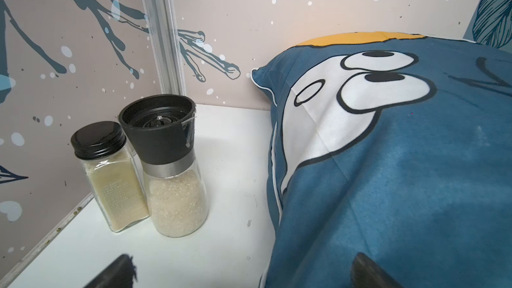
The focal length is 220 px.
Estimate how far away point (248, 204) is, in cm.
26.5
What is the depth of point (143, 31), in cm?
42.5
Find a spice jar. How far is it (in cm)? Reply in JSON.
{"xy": [100, 143], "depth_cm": 18.5}
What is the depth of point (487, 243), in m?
0.086
